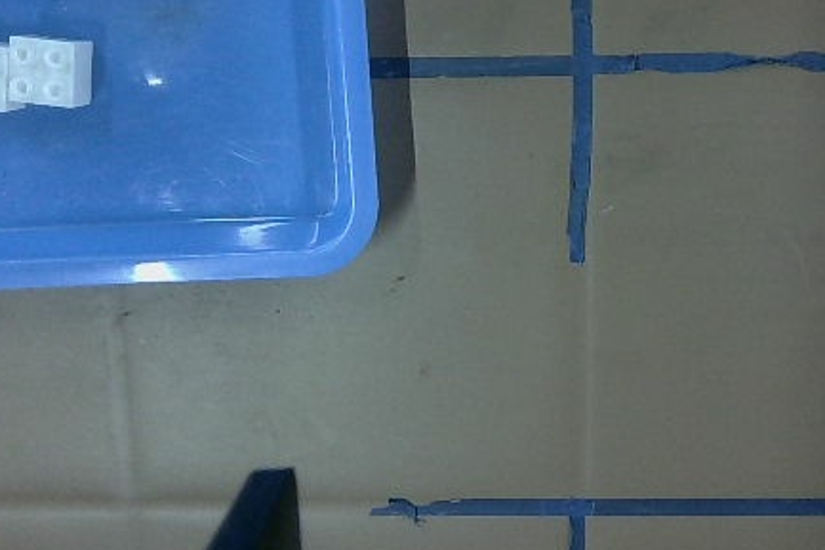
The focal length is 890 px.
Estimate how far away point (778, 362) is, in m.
0.46
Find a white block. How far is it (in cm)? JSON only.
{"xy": [50, 69], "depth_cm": 42.7}
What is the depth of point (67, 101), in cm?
43.0
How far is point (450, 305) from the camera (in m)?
0.46
